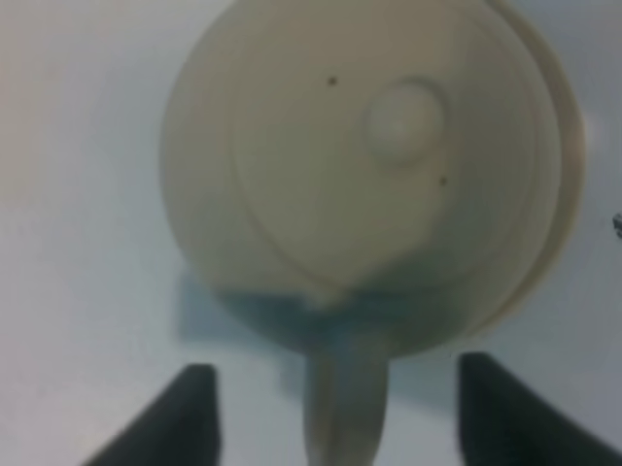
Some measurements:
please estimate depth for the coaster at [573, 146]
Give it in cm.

Estimated at 17.1 centimetres.

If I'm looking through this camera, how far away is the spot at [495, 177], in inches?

About 6.5 inches.

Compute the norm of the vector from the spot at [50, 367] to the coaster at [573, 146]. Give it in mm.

About 163 millimetres, straight-line.

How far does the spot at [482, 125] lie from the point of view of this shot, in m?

I'd estimate 0.164 metres.

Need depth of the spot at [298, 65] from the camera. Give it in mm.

Its depth is about 163 millimetres.

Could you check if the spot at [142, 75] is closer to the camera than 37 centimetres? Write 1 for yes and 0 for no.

1

